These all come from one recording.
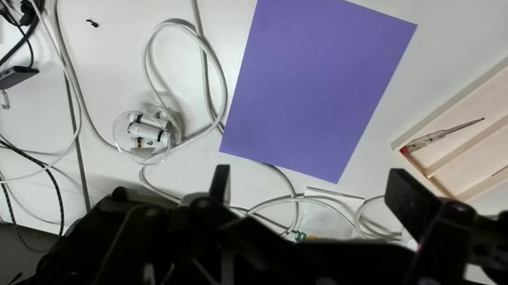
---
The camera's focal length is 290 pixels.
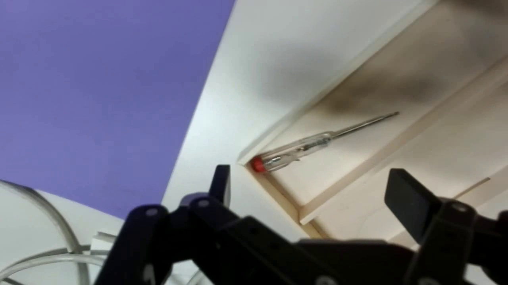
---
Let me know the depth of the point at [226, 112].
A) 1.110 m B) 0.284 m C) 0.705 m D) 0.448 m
B) 0.284 m

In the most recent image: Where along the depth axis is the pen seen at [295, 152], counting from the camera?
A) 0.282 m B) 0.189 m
A) 0.282 m

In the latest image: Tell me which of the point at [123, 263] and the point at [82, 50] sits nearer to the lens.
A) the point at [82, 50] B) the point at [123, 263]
B) the point at [123, 263]

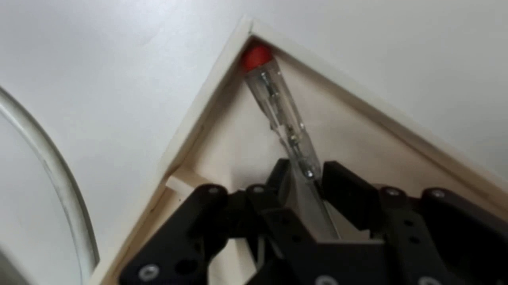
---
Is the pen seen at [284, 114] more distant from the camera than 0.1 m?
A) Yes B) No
A) Yes

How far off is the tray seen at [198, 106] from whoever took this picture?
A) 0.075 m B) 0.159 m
B) 0.159 m

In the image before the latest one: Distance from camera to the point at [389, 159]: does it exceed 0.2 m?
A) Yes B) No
A) Yes

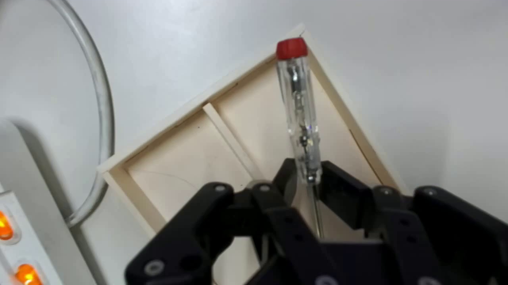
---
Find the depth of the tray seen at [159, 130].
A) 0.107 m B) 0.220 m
B) 0.220 m

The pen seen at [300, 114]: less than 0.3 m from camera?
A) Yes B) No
A) Yes

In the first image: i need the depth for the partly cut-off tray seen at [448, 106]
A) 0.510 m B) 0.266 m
A) 0.510 m

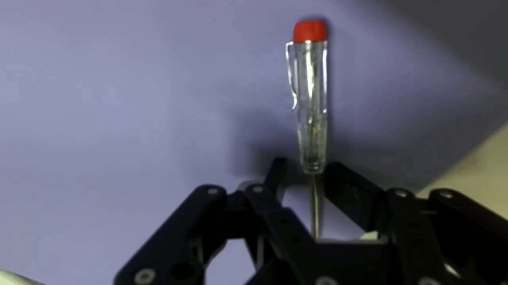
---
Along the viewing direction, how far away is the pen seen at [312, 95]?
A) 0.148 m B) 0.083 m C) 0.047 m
A) 0.148 m

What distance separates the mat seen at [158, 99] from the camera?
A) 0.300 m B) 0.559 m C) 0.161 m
C) 0.161 m

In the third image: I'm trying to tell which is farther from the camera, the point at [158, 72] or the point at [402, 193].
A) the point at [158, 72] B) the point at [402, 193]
A) the point at [158, 72]

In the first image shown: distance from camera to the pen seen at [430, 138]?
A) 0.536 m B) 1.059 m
A) 0.536 m

